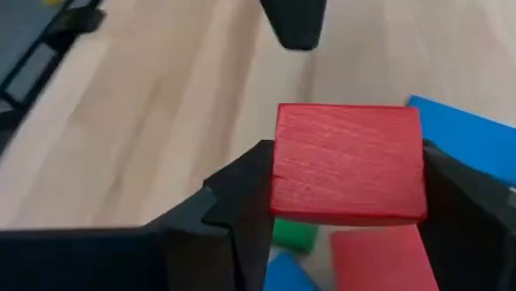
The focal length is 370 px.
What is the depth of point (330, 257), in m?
0.167
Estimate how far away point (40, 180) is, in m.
0.241
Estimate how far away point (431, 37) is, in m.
0.235
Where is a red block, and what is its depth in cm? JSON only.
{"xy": [349, 162], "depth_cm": 9.4}
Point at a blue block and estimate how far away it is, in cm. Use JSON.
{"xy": [489, 146], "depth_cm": 17.0}
